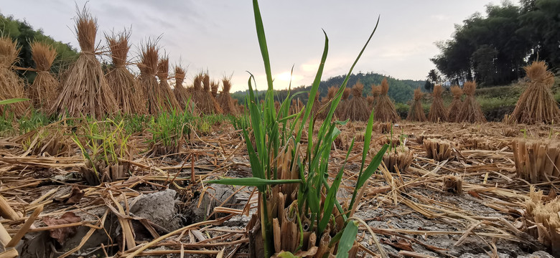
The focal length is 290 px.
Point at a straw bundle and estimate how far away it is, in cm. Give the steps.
Location: (85, 78)
Edge pixels: (84, 8), (87, 114)
Apparent span = √((87 − 84)² + (114 − 8)²) = 106 px
Real span ≈ 98.4 cm
Depth = focal length × real span / apparent span = 290 × 98.4 / 106 = 269.2 cm
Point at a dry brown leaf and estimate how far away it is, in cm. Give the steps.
Location: (64, 230)
Edge pixels: (49, 232), (80, 218)
Apparent span = √((80 − 49)² + (232 − 218)²) = 34 px
Real span ≈ 9.5 cm
Depth = focal length × real span / apparent span = 290 × 9.5 / 34 = 81.0 cm
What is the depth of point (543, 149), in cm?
126.5
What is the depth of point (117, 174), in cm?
113.7
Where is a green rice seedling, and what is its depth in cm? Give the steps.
Location: (103, 150)
Edge pixels: (100, 121), (107, 180)
Apparent span = √((107 − 100)² + (180 − 121)²) = 59 px
Real span ≈ 23.9 cm
Depth = focal length × real span / apparent span = 290 × 23.9 / 59 = 117.5 cm
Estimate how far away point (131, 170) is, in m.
1.219
